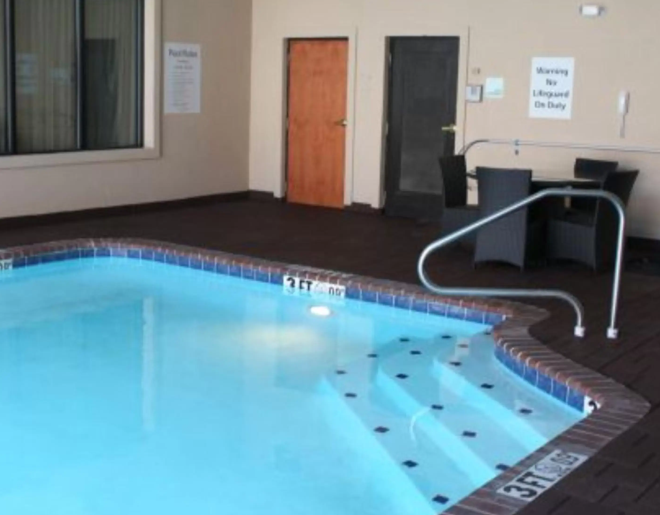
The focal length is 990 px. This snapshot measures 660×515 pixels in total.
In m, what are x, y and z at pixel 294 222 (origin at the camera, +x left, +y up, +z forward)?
(0.38, 0.37, 10.53)

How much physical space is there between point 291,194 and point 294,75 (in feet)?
4.71

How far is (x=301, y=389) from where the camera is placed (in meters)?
5.66

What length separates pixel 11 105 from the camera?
9.49 meters

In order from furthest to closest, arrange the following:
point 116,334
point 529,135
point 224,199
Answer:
point 224,199 → point 529,135 → point 116,334

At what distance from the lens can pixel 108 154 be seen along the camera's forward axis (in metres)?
10.4

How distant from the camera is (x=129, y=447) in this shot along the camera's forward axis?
15.4ft

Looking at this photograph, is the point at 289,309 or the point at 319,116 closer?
the point at 289,309

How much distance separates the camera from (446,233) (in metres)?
8.66

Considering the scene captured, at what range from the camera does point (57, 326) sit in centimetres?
687

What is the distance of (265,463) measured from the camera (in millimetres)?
4545

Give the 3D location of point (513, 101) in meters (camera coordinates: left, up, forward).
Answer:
(-1.86, 1.59, 10.07)

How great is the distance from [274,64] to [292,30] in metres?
0.48

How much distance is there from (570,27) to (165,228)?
4.45m

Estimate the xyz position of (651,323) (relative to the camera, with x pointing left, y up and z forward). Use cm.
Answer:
(-207, -43, 639)

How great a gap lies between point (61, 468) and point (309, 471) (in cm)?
111

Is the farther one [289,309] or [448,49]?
[448,49]

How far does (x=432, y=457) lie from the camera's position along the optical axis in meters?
4.66

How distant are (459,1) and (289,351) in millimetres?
5314

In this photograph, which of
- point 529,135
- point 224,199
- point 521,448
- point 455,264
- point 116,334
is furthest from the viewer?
point 224,199

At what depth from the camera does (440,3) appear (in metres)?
10.4

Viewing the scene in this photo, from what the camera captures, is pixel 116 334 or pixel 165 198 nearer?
pixel 116 334

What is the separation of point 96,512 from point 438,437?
1.78m
